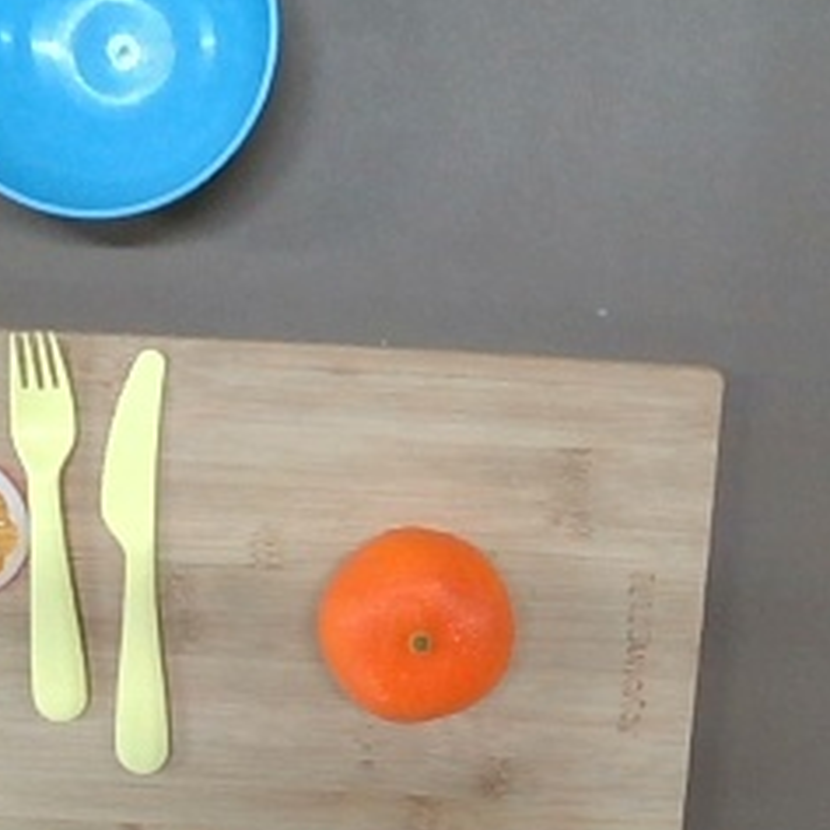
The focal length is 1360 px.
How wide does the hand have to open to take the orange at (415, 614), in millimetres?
72 mm.
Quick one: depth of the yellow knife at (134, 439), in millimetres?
540 mm.
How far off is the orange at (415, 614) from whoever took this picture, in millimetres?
495 mm.
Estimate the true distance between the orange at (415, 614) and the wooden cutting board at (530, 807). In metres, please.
0.124 m.
